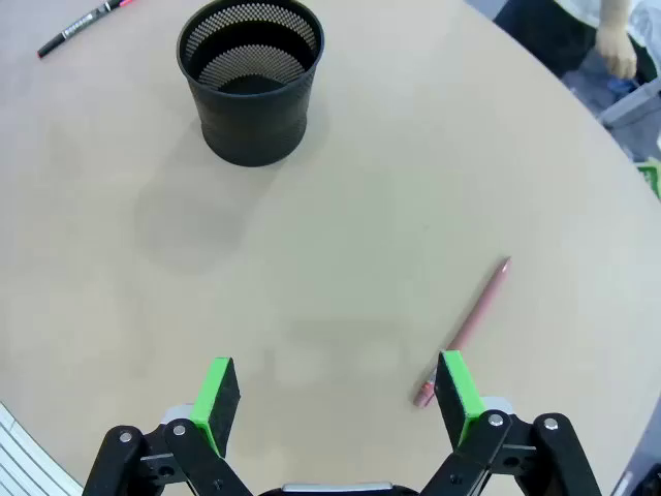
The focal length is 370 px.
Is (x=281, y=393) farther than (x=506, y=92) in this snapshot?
No

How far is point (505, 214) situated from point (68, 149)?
0.376 metres

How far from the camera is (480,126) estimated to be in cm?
30.8

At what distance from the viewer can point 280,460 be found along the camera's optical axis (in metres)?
0.243

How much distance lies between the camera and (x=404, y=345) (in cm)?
26.9

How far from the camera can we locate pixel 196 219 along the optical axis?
0.258 metres

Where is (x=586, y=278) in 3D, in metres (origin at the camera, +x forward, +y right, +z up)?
(0.306, 0.249, -0.020)

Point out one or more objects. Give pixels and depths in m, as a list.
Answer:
- reddish-brown pen (464, 329): 0.275 m
- pen holder (250, 79): 0.271 m

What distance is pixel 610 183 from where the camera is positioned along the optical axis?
32.9cm

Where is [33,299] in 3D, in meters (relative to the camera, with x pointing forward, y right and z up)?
(0.228, -0.235, -0.033)

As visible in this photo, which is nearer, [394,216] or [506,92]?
[394,216]

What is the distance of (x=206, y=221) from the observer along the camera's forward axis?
0.259 m

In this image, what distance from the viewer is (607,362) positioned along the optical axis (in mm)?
299

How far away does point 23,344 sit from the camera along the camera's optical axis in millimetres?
221

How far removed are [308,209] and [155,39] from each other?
0.216 metres

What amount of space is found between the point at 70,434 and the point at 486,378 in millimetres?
338

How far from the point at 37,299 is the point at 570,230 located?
47.2 cm

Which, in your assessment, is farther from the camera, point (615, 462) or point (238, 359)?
point (615, 462)
